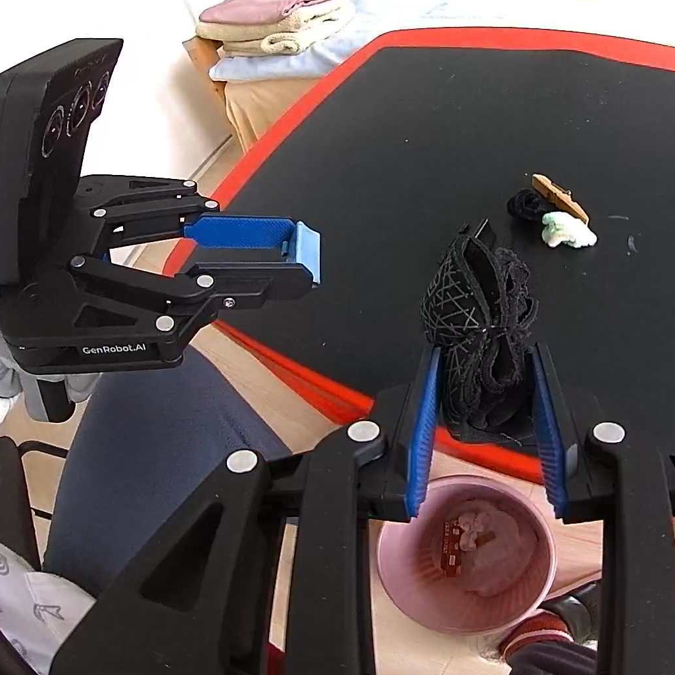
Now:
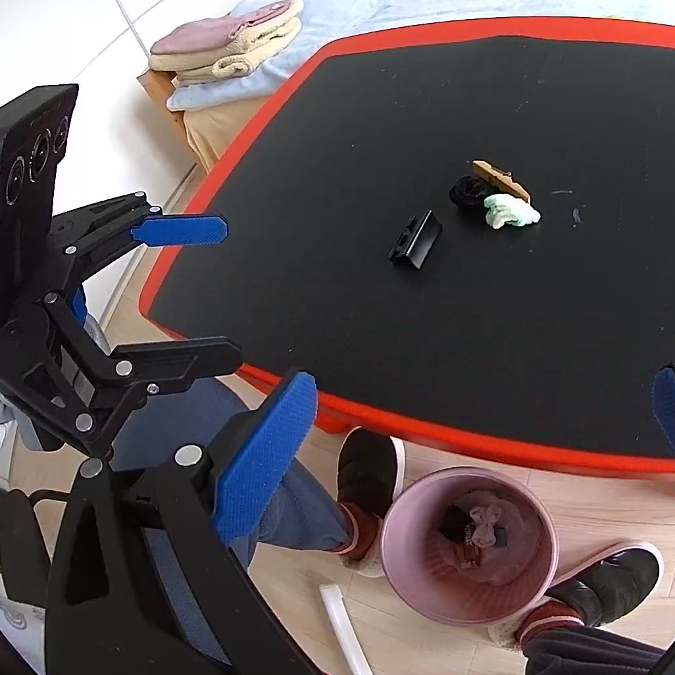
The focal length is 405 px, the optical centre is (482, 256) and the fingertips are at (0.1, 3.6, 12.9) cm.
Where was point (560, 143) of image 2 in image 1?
[620, 167]
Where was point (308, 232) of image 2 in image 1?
[352, 226]
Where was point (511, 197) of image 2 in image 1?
[569, 216]
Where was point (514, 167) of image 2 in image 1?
[573, 186]
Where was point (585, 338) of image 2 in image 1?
[631, 371]
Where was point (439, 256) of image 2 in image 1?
[492, 266]
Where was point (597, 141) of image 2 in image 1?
[656, 171]
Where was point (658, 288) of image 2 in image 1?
out of view
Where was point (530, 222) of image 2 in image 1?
[586, 244]
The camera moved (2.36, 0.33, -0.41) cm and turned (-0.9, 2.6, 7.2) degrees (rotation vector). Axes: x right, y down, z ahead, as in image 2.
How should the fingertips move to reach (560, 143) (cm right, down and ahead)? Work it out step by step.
Same point in image 1: (620, 167)
Lens distortion: too large to triangulate
Depth by eye ≈ 32.3 cm
Right of the camera ≈ 6.5 cm
Down from the camera ≈ -9.4 cm
Offset = (right, down, depth) - fingertips = (6.5, -9.4, 32.3) - (0.1, 3.6, 12.9) = (6.4, -13.0, 19.4) cm
Between the fingers? no
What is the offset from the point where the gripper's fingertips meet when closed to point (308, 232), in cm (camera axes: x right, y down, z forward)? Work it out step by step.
Same point in image 1: (352, 226)
Lens distortion: too large to triangulate
Depth by eye ≈ 31.5 cm
Right of the camera ≈ -14.5 cm
Down from the camera ≈ -2.0 cm
Offset = (right, down, depth) - fingertips = (-14.5, -2.0, 31.5) - (0.1, 3.6, 12.9) = (-14.6, -5.6, 18.6) cm
Between the fingers? no
